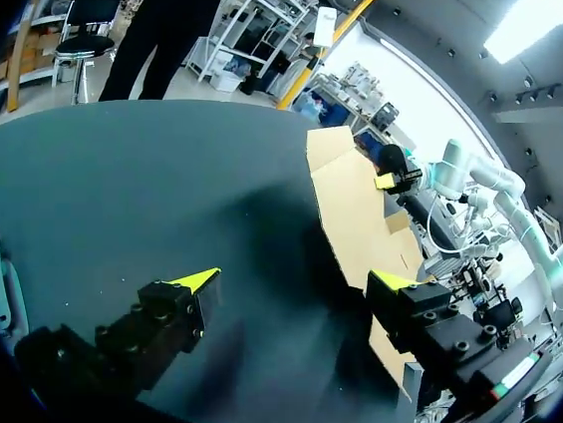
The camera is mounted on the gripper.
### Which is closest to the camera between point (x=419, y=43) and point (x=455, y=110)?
Of point (x=419, y=43) and point (x=455, y=110), nearest the camera position is point (x=419, y=43).

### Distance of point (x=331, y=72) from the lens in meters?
The photo places point (x=331, y=72) at a depth of 4.14 m.

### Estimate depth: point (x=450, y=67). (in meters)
Point (x=450, y=67) has a depth from the camera of 2.48 m.

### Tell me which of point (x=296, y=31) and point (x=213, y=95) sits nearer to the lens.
Comparing point (x=296, y=31) and point (x=213, y=95), the smaller distance from the camera belongs to point (x=213, y=95).

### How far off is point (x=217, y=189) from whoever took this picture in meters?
The estimated depth of point (x=217, y=189) from the camera is 0.26 m.

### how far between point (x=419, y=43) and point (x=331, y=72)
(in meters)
Point (x=419, y=43) and point (x=331, y=72) are 2.29 m apart.

